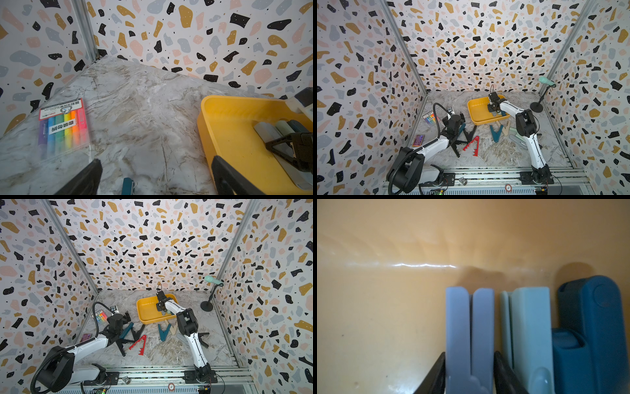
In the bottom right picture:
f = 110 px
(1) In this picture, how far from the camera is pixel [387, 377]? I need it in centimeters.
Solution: 9.5 centimeters or so.
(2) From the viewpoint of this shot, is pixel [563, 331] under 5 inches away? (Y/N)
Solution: Y
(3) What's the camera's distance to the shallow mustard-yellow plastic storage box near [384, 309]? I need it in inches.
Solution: Somewhere near 3.8 inches.
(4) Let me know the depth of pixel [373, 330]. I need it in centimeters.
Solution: Looks like 9.6 centimeters.
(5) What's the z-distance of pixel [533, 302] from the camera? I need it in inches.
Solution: Pixel [533, 302] sits about 2.7 inches away.
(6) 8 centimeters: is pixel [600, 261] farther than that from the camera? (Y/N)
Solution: Y
